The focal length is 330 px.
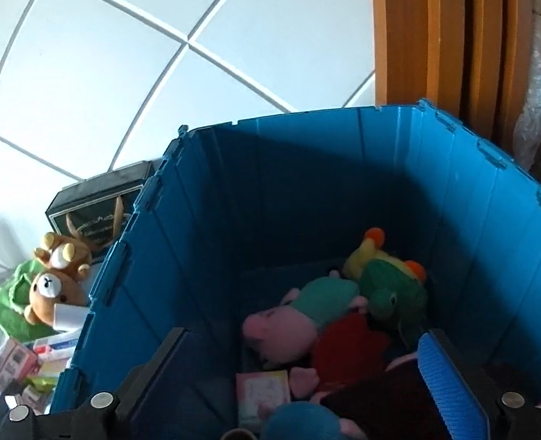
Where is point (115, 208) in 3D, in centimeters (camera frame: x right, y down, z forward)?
(-34.4, -2.9, 66.8)

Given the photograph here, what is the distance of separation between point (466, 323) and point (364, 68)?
66.3cm

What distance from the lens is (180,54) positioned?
2.158ft

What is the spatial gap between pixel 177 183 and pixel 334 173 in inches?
10.71

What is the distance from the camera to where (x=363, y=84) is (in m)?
0.781

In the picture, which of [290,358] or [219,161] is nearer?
[290,358]

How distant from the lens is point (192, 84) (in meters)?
0.701

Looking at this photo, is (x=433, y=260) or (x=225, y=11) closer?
(x=433, y=260)

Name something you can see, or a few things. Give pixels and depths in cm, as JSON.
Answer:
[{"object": "blue crate", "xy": [499, 220], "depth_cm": 29.2}]

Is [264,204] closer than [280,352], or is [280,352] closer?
[280,352]

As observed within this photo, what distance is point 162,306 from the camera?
0.273 metres

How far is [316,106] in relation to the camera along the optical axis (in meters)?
0.793

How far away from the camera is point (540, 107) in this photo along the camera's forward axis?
0.715m

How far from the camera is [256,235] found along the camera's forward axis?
0.600 metres

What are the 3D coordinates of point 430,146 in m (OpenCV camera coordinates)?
(0.238, -0.115, 0.442)

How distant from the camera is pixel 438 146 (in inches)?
16.61

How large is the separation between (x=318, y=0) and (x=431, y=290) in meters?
0.678

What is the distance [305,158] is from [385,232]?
218mm
